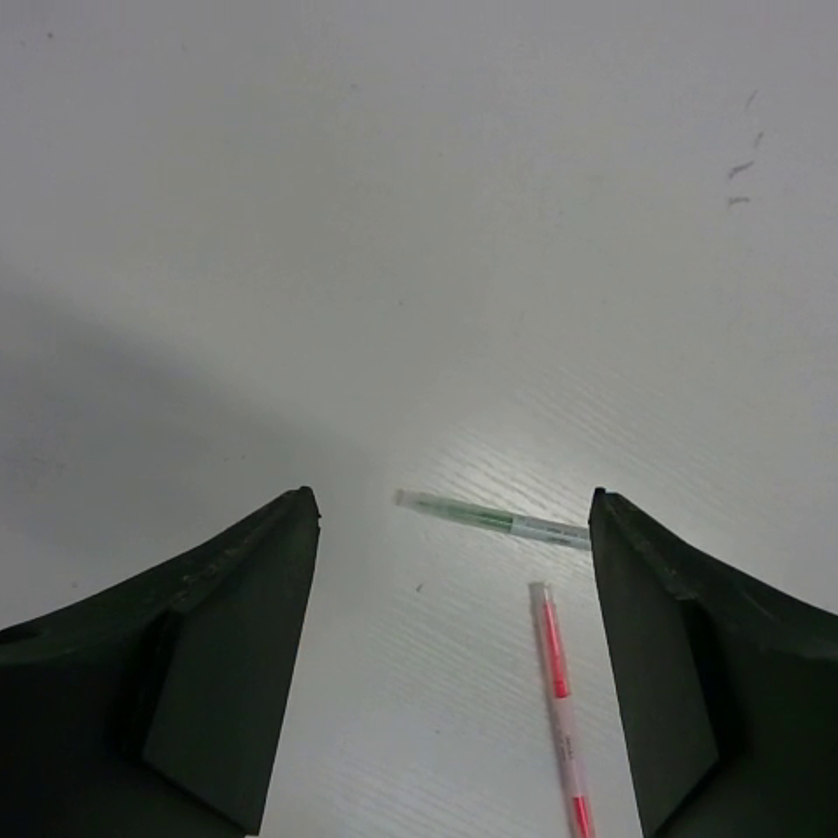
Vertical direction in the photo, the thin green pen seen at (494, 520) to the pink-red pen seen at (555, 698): down.
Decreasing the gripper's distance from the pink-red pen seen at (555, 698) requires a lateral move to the right.
